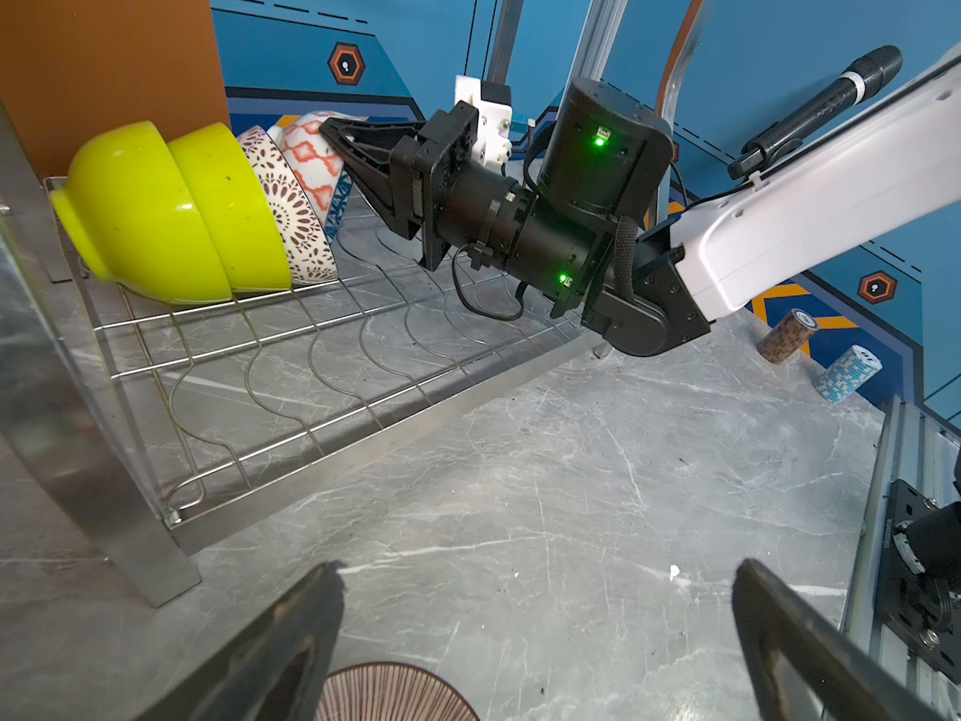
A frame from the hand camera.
1. Left or right: which way must the jaws travel to line up with the striped bowl located at <396, 694>?
A: right
B: left
B
2. Left or right: which way must the jaws travel to line up with the brown-and-white patterned bowl located at <289, 211>?
A: left
B: right
A
3. What's the tool-frame vertical offset between the gripper's line and the striped bowl located at <396, 694>?
A: 12.1 cm up
B: 12.1 cm down
B
4. How far back from the lens is the striped bowl located at <396, 694>?
A: 11.8 cm
B: 18.1 cm
C: 7.7 cm
D: 5.0 cm
B
